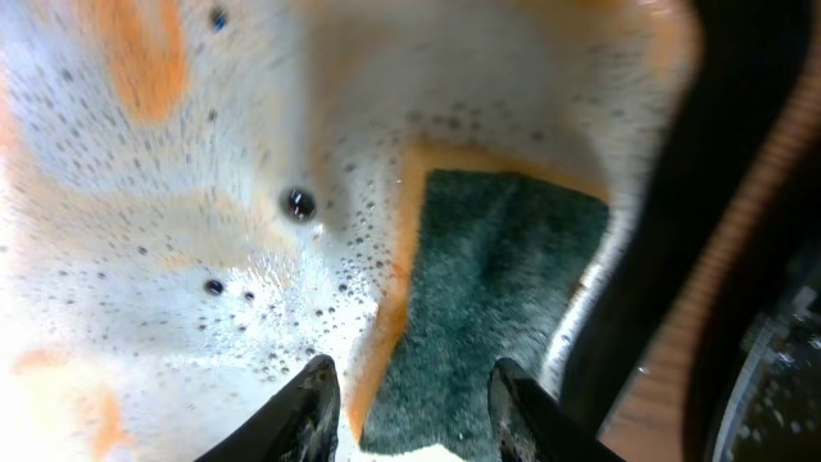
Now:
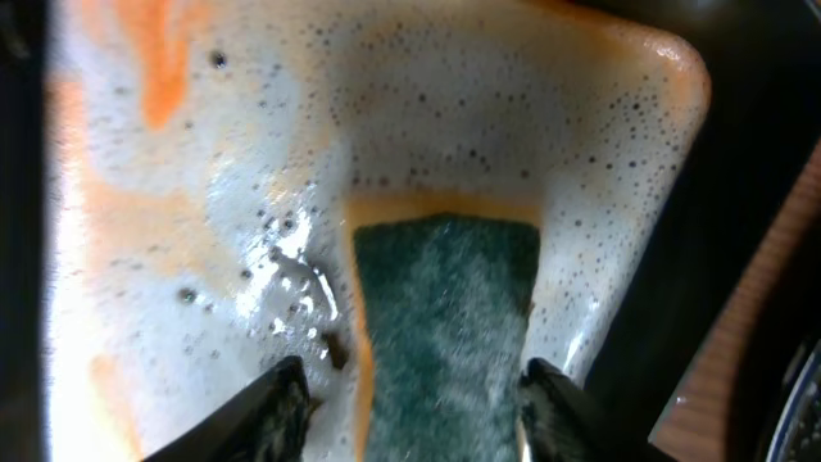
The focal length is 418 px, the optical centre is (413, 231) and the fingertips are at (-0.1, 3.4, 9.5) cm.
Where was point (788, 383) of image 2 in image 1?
[744, 351]
